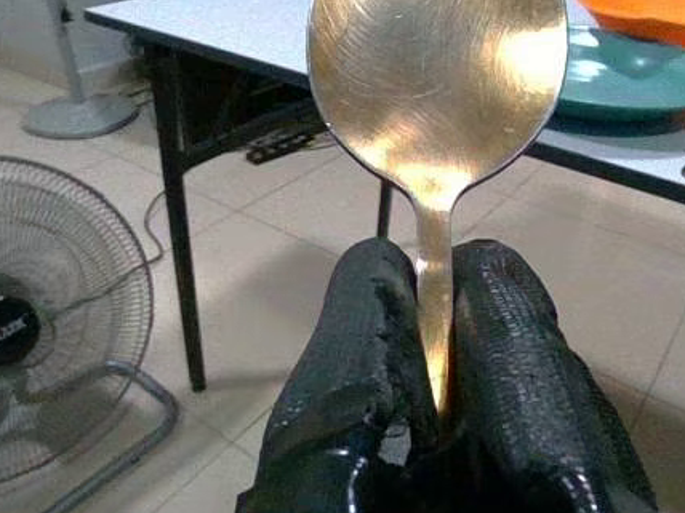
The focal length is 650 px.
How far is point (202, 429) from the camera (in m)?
1.068
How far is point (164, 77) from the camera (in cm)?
81.5
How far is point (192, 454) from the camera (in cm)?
102.9
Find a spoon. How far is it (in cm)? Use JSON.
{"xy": [436, 40], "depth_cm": 11.5}
